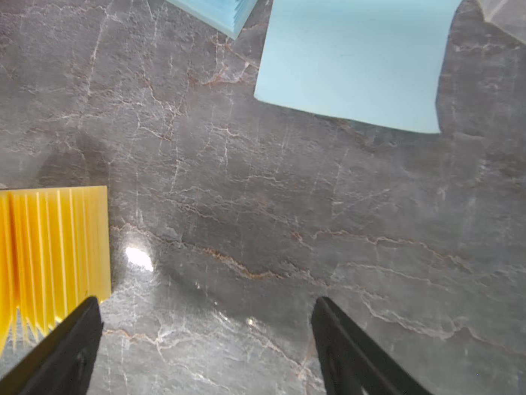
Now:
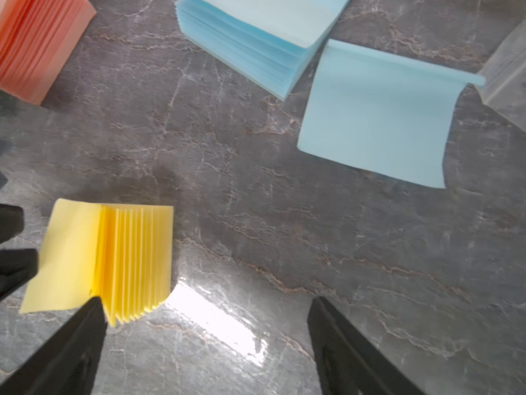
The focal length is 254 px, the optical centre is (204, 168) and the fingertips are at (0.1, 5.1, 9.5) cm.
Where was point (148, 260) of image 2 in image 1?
[77, 255]
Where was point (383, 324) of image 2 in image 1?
[369, 307]
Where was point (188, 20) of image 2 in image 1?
out of view
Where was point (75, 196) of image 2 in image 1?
out of view
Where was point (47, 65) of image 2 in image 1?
out of view
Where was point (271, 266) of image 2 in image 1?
[230, 249]
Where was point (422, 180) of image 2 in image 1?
[411, 126]
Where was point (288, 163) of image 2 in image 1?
[245, 119]
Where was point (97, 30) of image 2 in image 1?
out of view
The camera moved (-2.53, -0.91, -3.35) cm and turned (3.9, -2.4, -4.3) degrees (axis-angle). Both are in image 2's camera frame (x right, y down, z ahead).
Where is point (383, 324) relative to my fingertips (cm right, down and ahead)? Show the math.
In image 1: (369, 307)
Lens distortion: small, but non-square pixels can throw off triangulation
Estimated depth ≈ 14.0 cm
Right of the camera ≈ 9.9 cm
Down from the camera ≈ 8.1 cm
Offset = (right, down, depth) − fingertips = (9.9, 8.1, 14.0) − (0.1, 5.1, 9.5) = (9.8, 3.0, 4.5) cm
If I closed now, would that point be between the fingertips? no
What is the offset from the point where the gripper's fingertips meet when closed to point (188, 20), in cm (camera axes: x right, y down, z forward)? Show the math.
In image 1: out of view, so can't triangulate
Estimated depth ≈ 14.9 cm
Right of the camera ≈ -1.0 cm
Down from the camera ≈ -8.1 cm
Offset = (right, down, depth) − fingertips = (-1.0, -8.1, 14.9) − (0.1, 5.1, 9.5) = (-1.1, -13.2, 5.4) cm
If I closed now, would that point be between the fingertips? no
